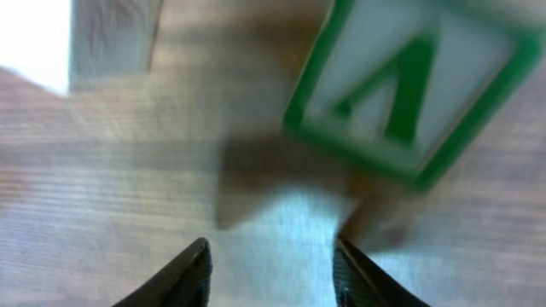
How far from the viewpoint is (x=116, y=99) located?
91 millimetres

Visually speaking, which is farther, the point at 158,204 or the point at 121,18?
the point at 158,204

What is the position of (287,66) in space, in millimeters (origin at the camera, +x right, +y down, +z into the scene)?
(5, -23, 74)

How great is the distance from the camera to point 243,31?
2.89 inches

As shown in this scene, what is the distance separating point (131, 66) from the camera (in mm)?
80

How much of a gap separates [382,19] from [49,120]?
116 mm

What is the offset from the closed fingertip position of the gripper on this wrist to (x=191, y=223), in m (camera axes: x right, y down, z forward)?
(-0.030, -0.008, 0.012)

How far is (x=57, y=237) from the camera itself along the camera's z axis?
13.1 centimetres

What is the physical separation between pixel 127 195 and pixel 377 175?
0.303ft

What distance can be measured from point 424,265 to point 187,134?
8.9 cm

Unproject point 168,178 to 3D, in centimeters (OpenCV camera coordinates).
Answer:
(-3.7, 0.9, 10.0)

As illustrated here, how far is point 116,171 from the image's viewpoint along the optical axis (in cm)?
10.5

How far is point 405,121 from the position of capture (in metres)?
0.07

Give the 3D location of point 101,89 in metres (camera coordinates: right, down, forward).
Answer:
(-0.056, -0.021, 0.091)

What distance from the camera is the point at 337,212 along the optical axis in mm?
90

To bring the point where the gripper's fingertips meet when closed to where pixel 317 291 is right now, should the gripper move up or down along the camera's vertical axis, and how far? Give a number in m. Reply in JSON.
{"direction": "down", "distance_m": 0.019}

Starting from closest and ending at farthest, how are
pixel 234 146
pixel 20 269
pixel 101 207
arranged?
pixel 234 146
pixel 101 207
pixel 20 269

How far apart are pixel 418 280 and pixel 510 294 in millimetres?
27

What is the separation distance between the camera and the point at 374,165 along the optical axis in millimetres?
80

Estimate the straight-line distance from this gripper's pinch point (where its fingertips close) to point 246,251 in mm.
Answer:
15

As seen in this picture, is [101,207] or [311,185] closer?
[311,185]

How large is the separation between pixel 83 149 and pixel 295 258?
0.09 meters

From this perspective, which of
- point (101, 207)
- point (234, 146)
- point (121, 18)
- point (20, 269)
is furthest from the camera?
point (20, 269)

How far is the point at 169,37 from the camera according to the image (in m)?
0.08

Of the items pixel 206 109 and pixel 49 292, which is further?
pixel 49 292

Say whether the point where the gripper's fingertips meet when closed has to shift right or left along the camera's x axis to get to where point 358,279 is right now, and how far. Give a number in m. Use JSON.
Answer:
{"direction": "right", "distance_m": 0.023}

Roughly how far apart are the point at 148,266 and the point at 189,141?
70mm
